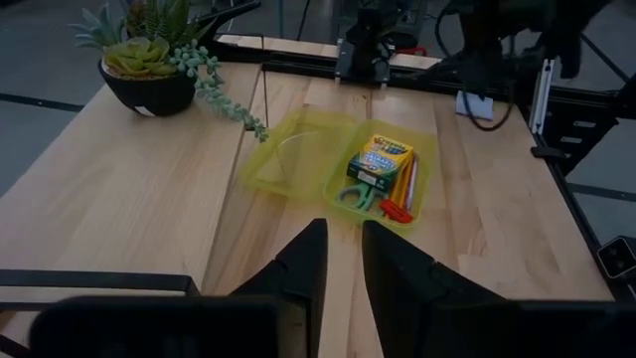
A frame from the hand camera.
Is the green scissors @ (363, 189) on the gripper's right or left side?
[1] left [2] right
2
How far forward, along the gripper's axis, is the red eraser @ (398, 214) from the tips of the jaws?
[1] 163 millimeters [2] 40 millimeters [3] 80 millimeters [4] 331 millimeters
4
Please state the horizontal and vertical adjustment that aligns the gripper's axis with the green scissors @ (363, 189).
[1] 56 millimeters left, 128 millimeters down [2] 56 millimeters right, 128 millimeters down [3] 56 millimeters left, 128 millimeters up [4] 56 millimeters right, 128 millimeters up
2
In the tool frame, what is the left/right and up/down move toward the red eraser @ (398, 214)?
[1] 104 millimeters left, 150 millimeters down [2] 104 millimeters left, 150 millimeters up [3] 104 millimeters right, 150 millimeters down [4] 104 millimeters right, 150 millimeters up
3
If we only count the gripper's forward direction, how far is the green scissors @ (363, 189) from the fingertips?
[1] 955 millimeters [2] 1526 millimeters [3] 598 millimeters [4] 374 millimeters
4
